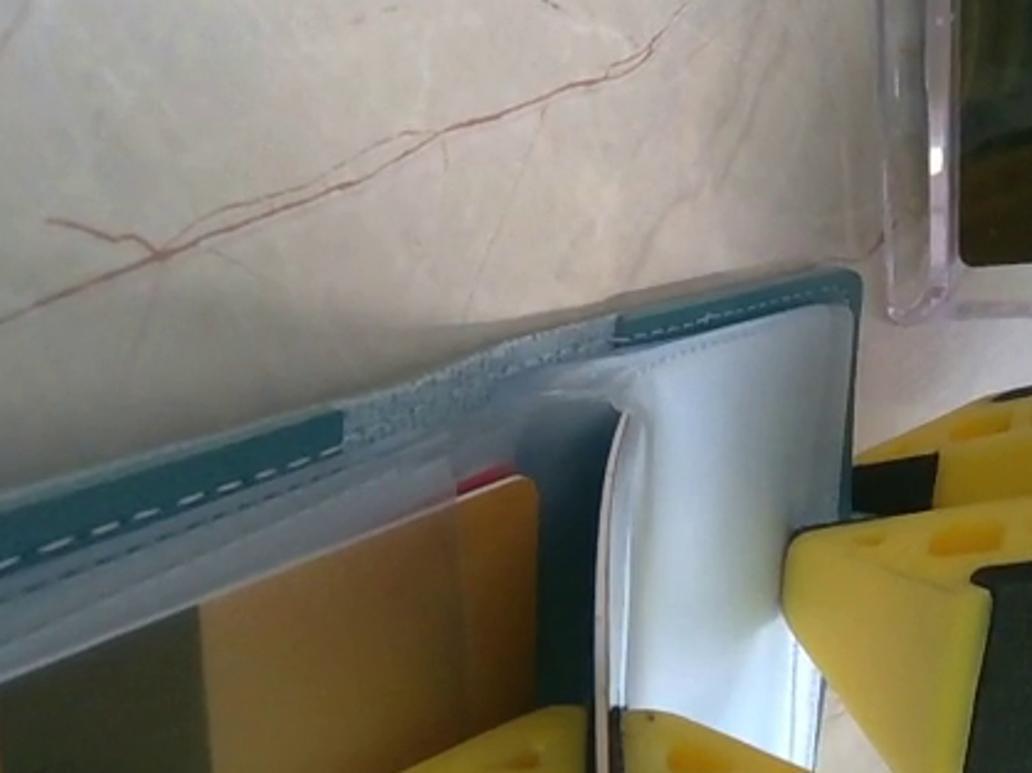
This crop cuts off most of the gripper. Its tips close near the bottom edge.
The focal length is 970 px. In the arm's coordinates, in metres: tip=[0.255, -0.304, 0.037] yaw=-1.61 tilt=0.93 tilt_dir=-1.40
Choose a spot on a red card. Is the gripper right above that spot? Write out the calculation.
Red card: pixel (487, 475)
Going straight down, the gripper lands at: (494, 712)
Gap right in the picture ≈ 0.003 m
Gap up in the picture ≈ 0.025 m
Picture right, in the arm's axes = (cos(yaw), sin(yaw)) = (cos(-1.61), sin(-1.61)) = (-0.039, -0.999)
Picture up, in the arm's axes = (-sin(yaw), cos(yaw)) = (0.999, -0.039)
Move = gap right * picture right + gap up * picture up = 0.003 * (-0.039, -0.999) + 0.025 * (0.999, -0.039) = (0.025, -0.004) m
New position = tip + move = (0.255, -0.304) + (0.025, -0.004) = (0.280, -0.308) m
Length of the move = sqrt(0.025^2 + (-0.004)^2) = 0.025 m
Lined up (within 0.02 m)? 0.025 >= 0.02, so no
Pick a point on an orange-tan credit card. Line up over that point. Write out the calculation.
Orange-tan credit card: pixel (322, 658)
Going straight down, the gripper lands at: (494, 712)
Gap right in the picture ≈ -0.019 m
Gap up in the picture ≈ 0.014 m
Picture right, in the arm's axes = (cos(yaw), sin(yaw)) = (cos(-1.61), sin(-1.61)) = (-0.039, -0.999)
Picture up, in the arm's axes = (-sin(yaw), cos(yaw)) = (0.999, -0.039)
Move = gap right * picture right + gap up * picture up = -0.019 * (-0.039, -0.999) + 0.014 * (0.999, -0.039) = (0.015, 0.018) m
New position = tip + move = (0.255, -0.304) + (0.015, 0.018) = (0.270, -0.286) m
Length of the move = sqrt(0.015^2 + 0.018^2) = 0.023 m
Lined up already (within 0.02 m)? 0.023 >= 0.02, so no
